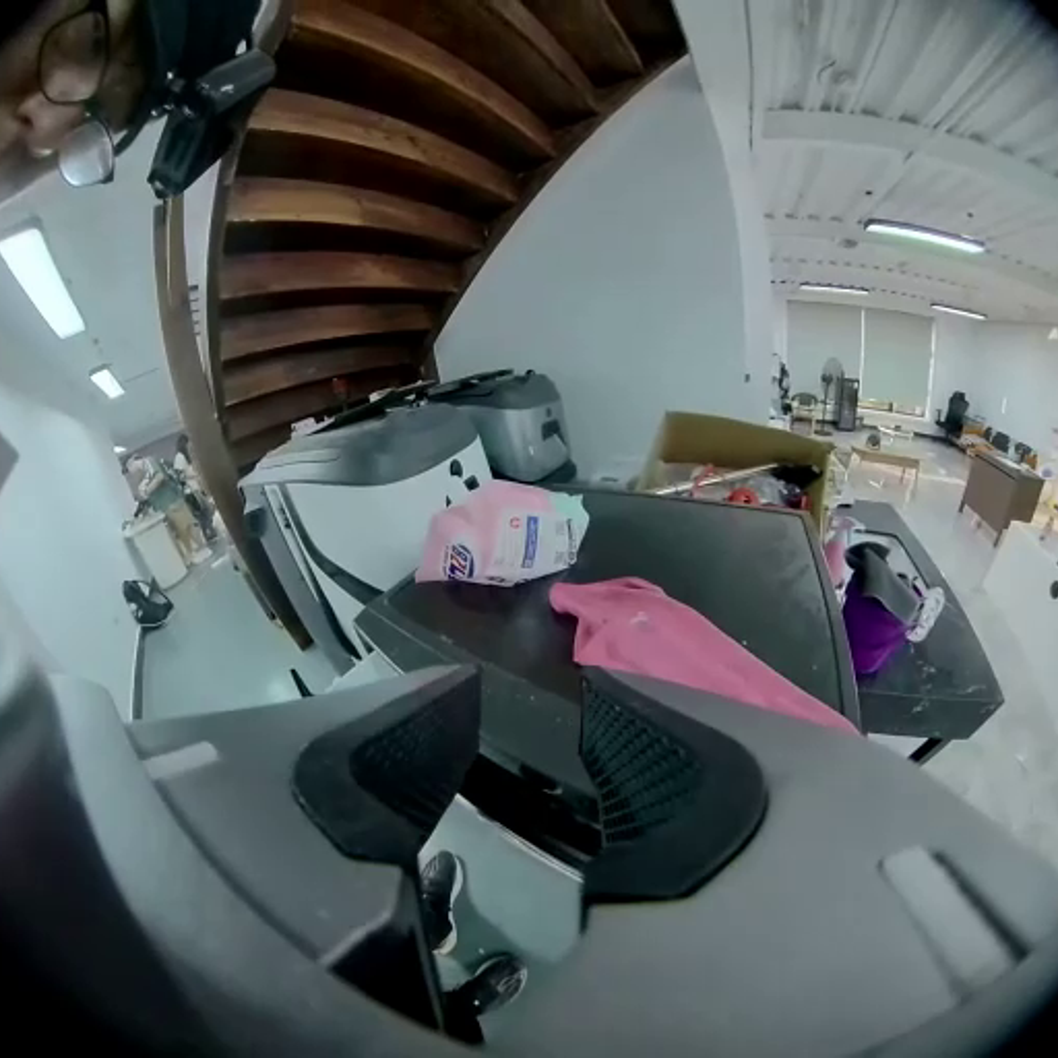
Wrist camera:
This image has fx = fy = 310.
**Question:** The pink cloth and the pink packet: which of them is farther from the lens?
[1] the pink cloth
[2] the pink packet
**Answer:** [2] the pink packet

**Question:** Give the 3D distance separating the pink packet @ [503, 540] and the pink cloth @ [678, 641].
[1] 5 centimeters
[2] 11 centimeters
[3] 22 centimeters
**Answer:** [3] 22 centimeters

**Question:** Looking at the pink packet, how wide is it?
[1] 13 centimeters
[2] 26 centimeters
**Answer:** [1] 13 centimeters

